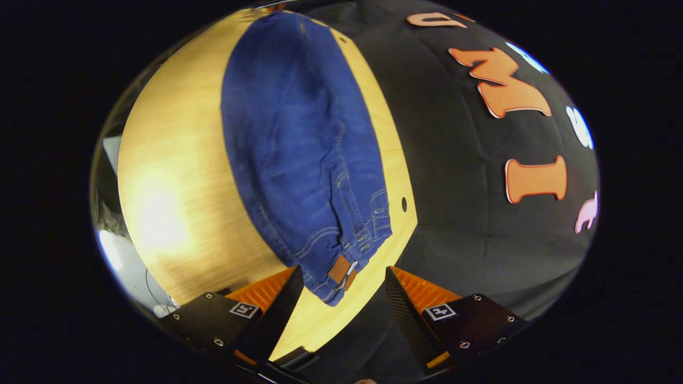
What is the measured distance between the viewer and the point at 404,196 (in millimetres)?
501

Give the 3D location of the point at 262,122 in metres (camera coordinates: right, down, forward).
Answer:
(-0.089, -0.092, 0.158)

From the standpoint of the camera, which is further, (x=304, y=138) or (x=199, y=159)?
(x=304, y=138)

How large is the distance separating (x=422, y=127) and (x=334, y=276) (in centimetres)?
53.5

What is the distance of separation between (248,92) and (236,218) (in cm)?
16.0

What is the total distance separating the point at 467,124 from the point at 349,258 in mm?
521

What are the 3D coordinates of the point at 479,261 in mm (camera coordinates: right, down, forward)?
(488, 263, 420)

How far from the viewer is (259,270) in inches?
5.72

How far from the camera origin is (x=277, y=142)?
17.4 cm

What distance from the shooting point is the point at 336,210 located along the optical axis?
23.5 cm

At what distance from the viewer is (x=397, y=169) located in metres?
0.48

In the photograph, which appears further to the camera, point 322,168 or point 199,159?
point 322,168

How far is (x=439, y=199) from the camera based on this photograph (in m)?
0.52

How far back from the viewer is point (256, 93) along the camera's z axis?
147 mm

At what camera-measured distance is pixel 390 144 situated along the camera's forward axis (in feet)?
1.55

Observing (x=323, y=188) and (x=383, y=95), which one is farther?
(x=383, y=95)

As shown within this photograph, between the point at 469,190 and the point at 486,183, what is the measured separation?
0.07 meters

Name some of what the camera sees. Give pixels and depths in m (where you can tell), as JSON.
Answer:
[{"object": "table", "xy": [176, 213]}, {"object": "waist", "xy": [346, 261], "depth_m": 0.223}, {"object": "jeans", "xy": [304, 144], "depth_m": 0.205}]
